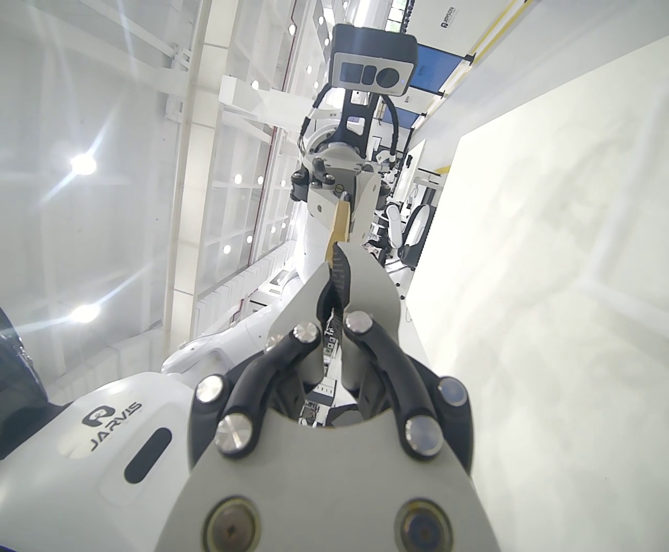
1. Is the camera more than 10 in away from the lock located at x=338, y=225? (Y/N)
N.
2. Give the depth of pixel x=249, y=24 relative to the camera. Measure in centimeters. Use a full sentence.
Measured from the camera, pixel x=249, y=24 is 335.6 cm away.
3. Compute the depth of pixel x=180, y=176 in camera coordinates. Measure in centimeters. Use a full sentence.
Relative to the camera, pixel x=180, y=176 sits at a depth of 324.7 cm.
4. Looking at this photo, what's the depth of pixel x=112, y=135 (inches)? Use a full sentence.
The z-distance from the camera to pixel x=112, y=135 is 98.4 in.
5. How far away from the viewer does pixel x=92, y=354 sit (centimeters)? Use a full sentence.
Pixel x=92, y=354 has a depth from the camera of 304.1 cm.
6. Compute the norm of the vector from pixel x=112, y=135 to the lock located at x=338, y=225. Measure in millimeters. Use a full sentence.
Measured in 3D, the distance from pixel x=112, y=135 to the lock located at x=338, y=225 is 3621 mm.
